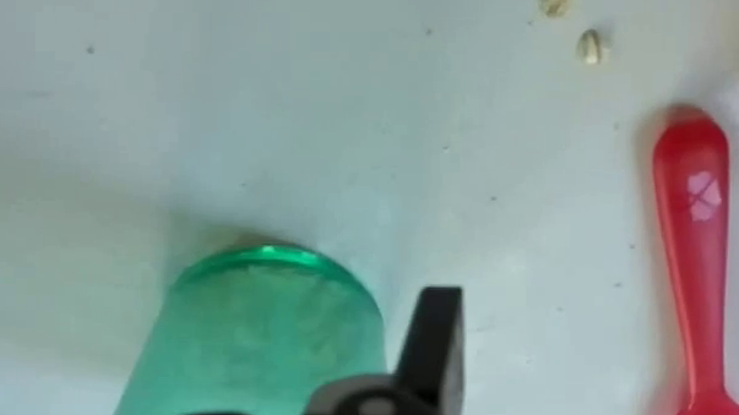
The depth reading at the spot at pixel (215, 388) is 21.2 cm.
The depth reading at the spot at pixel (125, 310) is 28.0 cm.
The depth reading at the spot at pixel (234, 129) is 24.5 cm.
